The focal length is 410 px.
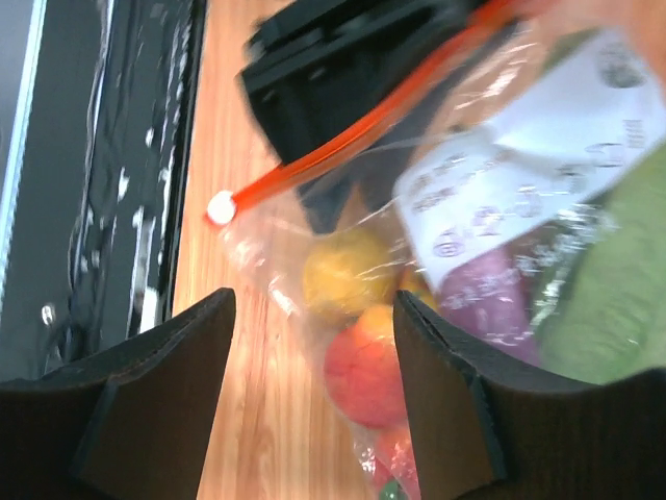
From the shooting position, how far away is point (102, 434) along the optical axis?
0.210 feet

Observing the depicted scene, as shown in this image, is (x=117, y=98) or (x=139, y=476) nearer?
(x=139, y=476)

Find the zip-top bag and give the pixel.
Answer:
(500,198)

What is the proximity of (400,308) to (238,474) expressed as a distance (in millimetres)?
210

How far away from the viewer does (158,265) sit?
29.6cm

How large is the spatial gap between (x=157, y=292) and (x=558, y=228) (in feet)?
0.844

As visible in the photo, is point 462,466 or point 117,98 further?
point 117,98

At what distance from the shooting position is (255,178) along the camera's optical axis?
0.300 metres

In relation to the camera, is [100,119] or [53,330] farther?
[100,119]

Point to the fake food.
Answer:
[364,370]

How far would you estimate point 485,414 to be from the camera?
0.212ft

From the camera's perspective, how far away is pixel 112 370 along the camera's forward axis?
7.5 cm

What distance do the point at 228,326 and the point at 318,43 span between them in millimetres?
115

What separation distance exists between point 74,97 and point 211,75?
0.108 meters

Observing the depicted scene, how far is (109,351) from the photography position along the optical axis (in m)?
0.089

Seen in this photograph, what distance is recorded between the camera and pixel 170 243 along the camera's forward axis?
0.298m

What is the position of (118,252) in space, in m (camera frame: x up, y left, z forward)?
(-0.004, 0.156, 0.297)

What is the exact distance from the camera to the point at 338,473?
27.2 centimetres

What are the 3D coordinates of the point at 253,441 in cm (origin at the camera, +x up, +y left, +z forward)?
(-13.3, 5.3, 27.7)
